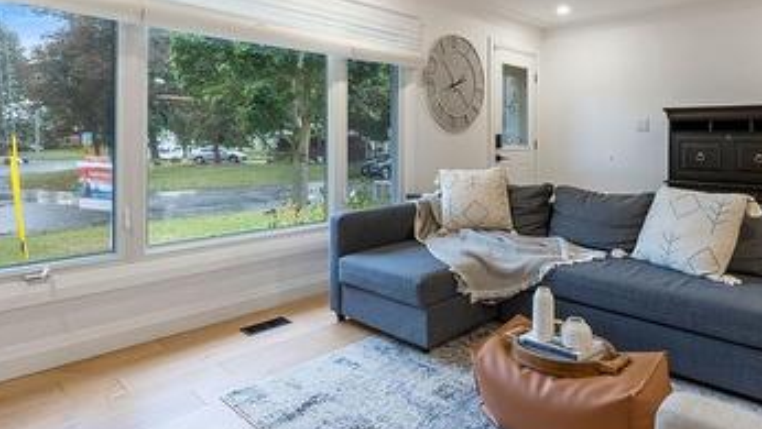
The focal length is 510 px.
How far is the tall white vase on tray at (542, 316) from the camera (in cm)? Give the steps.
Endpoints: (544, 285), (544, 341)
Physical size ~ 21.1 cm
Size in pixels = 341 - 285 = 56 px
Distance = focal length * physical size / size in pixels = 510 * 21.1 / 56 = 192.2 cm
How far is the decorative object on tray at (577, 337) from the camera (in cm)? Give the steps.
Endpoints: (580, 317), (580, 357)
Physical size ~ 14.4 cm
Size in pixels = 357 - 317 = 40 px
Distance = focal length * physical size / size in pixels = 510 * 14.4 / 40 = 183.6 cm
